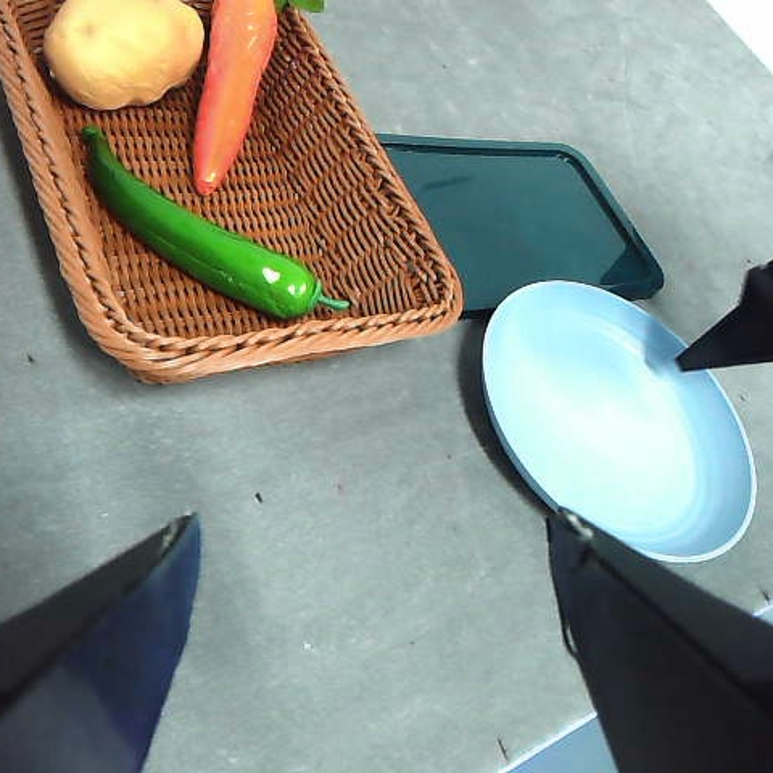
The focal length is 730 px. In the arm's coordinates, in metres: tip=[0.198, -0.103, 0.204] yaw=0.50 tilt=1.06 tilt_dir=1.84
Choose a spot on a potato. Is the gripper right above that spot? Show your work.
Potato: pixel (119, 49)
Going straight down, the gripper lands at: (185, 753)
Error right in the image ~ -0.098 m
Error up in the image ~ 0.315 m
Image right, in the arm's axes = (cos(yaw), sin(yaw)) = (cos(0.50), sin(0.50)) = (0.878, 0.479)
Image up, in the arm's axes = (-sin(yaw), cos(yaw)) = (-0.479, 0.878)
Move = error right * image right + error up * image up = -0.098 * (0.878, 0.479) + 0.315 * (-0.479, 0.878) = (-0.237, 0.230) m
New position = tip + move = (0.198, -0.103) + (-0.237, 0.230) = (-0.039, 0.127) m
Distance to move = sqrt((-0.237)**2 + 0.230**2) = 0.330 m
Lined up (within 0.02 m)? 0.330 >= 0.02, so no
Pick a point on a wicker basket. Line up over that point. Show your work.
Wicker basket: pixel (380, 282)
Going straight down, the gripper lands at: (185, 753)
Error right in the image ~ 0.062 m
Error up in the image ~ 0.234 m
Image right, in the arm's axes = (cos(yaw), sin(yaw)) = (cos(0.50), sin(0.50)) = (0.878, 0.479)
Image up, in the arm's axes = (-sin(yaw), cos(yaw)) = (-0.479, 0.878)
Move = error right * image right + error up * image up = 0.062 * (0.878, 0.479) + 0.234 * (-0.479, 0.878) = (-0.058, 0.235) m
New position = tip + move = (0.198, -0.103) + (-0.058, 0.235) = (0.140, 0.132) m
Distance to move = sqrt((-0.058)**2 + 0.235**2) = 0.242 m
Lined up before the move (within 0.02 m)? 0.242 >= 0.02, so no
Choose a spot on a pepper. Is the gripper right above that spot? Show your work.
Pepper: pixel (197, 242)
Going straight down, the gripper lands at: (185, 753)
Error right in the image ~ -0.038 m
Error up in the image ~ 0.222 m
Image right, in the arm's axes = (cos(yaw), sin(yaw)) = (cos(0.50), sin(0.50)) = (0.878, 0.479)
Image up, in the arm's axes = (-sin(yaw), cos(yaw)) = (-0.479, 0.878)
Move = error right * image right + error up * image up = -0.038 * (0.878, 0.479) + 0.222 * (-0.479, 0.878) = (-0.140, 0.177) m
New position = tip + move = (0.198, -0.103) + (-0.140, 0.177) = (0.058, 0.074) m
Distance to move = sqrt((-0.140)**2 + 0.177**2) = 0.226 m
Lined up (within 0.02 m)? 0.226 >= 0.02, so no
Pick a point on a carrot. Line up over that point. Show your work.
Carrot: pixel (234, 89)
Going straight down, the gripper lands at: (185, 753)
Error right in the image ~ -0.037 m (measured in the arm's xy plane; from this camera angle, the point appears right of the landing spot)
Error up in the image ~ 0.328 m
Image right, in the arm's axes = (cos(yaw), sin(yaw)) = (cos(0.50), sin(0.50)) = (0.878, 0.479)
Image up, in the arm's axes = (-sin(yaw), cos(yaw)) = (-0.479, 0.878)
Move = error right * image right + error up * image up = -0.037 * (0.878, 0.479) + 0.328 * (-0.479, 0.878) = (-0.190, 0.270) m
New position = tip + move = (0.198, -0.103) + (-0.190, 0.270) = (0.008, 0.167) m
Distance to move = sqrt((-0.190)**2 + 0.270**2) = 0.330 m
Lined up before the move (within 0.02 m)? 0.330 >= 0.02, so no
